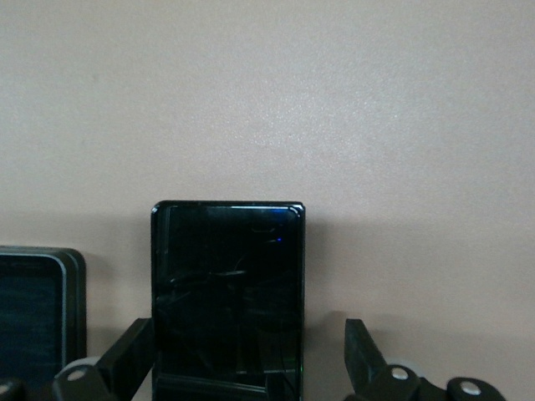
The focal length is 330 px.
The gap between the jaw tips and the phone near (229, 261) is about 5cm.
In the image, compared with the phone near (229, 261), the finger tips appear lower.
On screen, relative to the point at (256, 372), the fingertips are higher.
